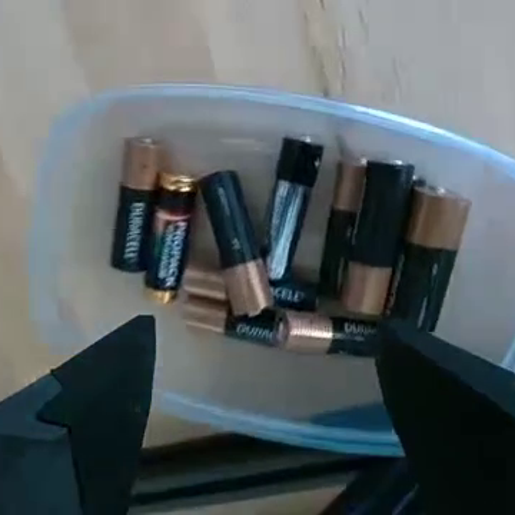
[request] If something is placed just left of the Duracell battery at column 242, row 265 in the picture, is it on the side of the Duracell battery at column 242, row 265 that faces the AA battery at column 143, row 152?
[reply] yes
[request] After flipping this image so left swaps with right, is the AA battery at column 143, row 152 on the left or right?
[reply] right
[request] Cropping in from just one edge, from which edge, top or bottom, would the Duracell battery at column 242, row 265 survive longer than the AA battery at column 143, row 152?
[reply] top
